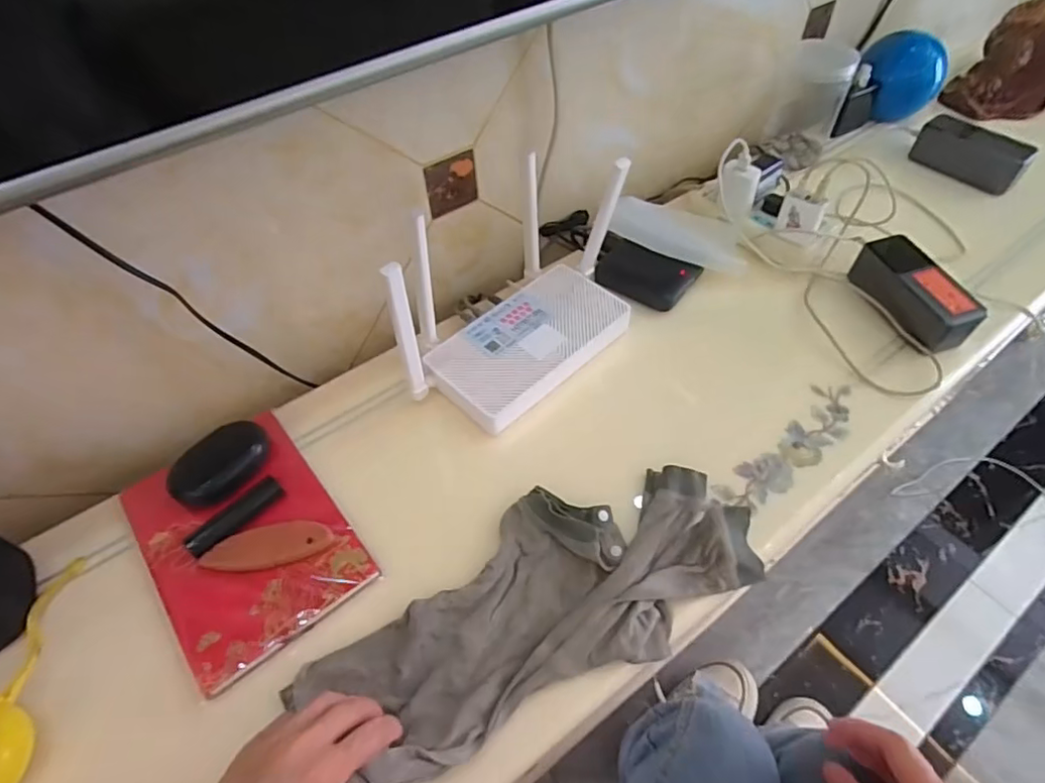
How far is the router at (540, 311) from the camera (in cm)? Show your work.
Edge pixels: (528, 154), (528, 410)
Actual size ≈ 24.4 cm
Size in pixels = 410 - 154 = 256 px
Focal length ≈ 580 px
Depth = focal length · actual size / size in pixels = 580 · 24.4 / 256 = 55.3 cm
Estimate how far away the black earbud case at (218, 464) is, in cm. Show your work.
Edge pixels: (173, 499), (264, 429)
Actual size ≈ 10.1 cm
Size in pixels = √((264 - 173)² + (499 - 429)²) = 115 px
Depth = focal length · actual size / size in pixels = 580 · 10.1 / 115 = 50.9 cm
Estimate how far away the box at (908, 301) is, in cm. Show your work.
Edge pixels: (863, 245), (967, 338)
Actual size ≈ 14.9 cm
Size in pixels = √((967 - 863)² + (338 - 245)²) = 140 px
Depth = focal length · actual size / size in pixels = 580 · 14.9 / 140 = 61.7 cm
